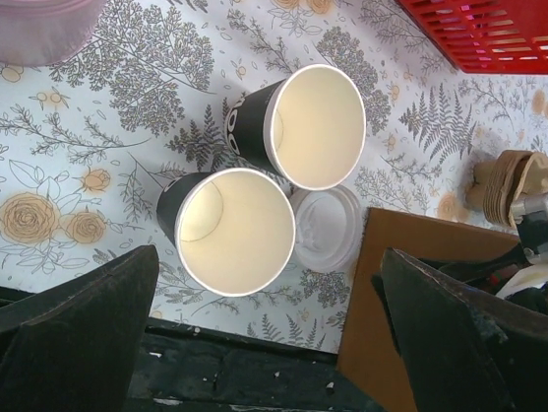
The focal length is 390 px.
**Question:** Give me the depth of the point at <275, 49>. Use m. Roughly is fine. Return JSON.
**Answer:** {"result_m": 0.37}

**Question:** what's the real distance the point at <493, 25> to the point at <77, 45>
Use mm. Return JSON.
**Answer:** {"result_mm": 390}

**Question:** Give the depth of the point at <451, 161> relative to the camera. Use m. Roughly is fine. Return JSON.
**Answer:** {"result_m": 0.53}

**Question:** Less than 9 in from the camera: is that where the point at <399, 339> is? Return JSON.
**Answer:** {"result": true}

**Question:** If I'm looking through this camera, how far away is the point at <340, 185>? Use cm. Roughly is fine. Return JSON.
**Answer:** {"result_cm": 41}

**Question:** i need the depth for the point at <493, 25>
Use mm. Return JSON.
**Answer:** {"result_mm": 393}

